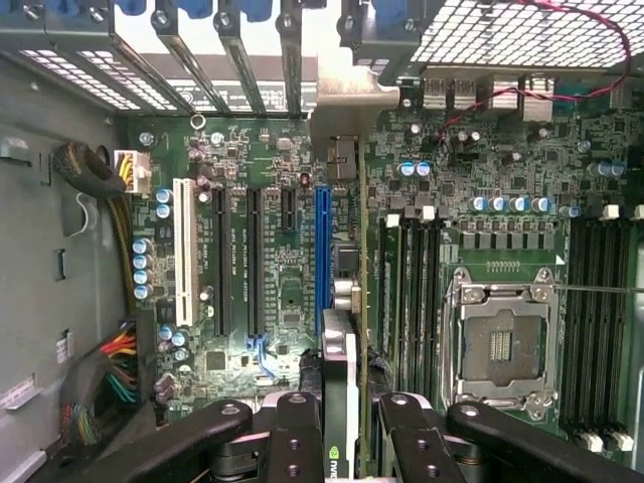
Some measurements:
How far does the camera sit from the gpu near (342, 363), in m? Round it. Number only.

0.13

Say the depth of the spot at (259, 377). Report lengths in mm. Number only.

249

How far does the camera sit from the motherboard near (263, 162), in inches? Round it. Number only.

9

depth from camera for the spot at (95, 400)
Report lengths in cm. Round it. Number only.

19

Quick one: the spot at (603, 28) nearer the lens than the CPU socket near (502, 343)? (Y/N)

Y

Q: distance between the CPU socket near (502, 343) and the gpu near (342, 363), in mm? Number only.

170

